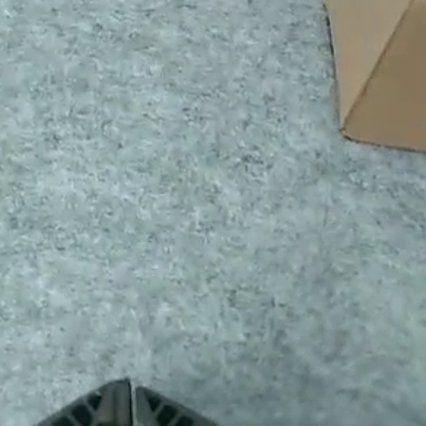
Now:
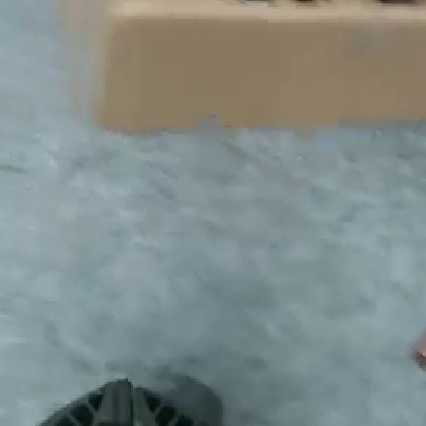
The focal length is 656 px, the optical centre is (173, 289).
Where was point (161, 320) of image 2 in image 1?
[408, 350]
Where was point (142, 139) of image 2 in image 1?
[391, 154]
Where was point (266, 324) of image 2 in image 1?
out of view
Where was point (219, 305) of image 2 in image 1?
out of view
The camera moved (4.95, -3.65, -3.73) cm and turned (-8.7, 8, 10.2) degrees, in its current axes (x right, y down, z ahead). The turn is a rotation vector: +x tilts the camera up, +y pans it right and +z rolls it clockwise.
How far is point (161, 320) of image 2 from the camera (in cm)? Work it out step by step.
Match in image 1: (408, 350)
Lens distortion: small
Without the rotation = (408, 350) rotated by (8.7, -8, -10.2) degrees = (308, 217)
Parallax in x = 308 - 161 = 147 px
Pixels from centre = 308 - 173 = 135 px
Depth = (focal length * move right - pixels from centre * move ahead) / parallax = (656 * 4.95 - 135 * (-3.73)) / 147 = (3247.2 - (-503.55)) / 147 = 3750.75 / 147 = 25.5 cm
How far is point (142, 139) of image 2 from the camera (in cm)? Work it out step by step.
Match in image 1: (391, 154)
Lens distortion: small
Without the rotation = (391, 154) rotated by (8.7, -8, -10.2) degrees = (265, 23)
Parallax in x = 265 - 142 = 123 px
Pixels from centre = 265 - 173 = 92 px
Depth = (focal length * move right - pixels from centre * move ahead) / parallax = (656 * 4.95 - 92 * (-3.73)) / 123 = (3247.2 - (-343.16)) / 123 = 3590.36 / 123 = 29.2 cm
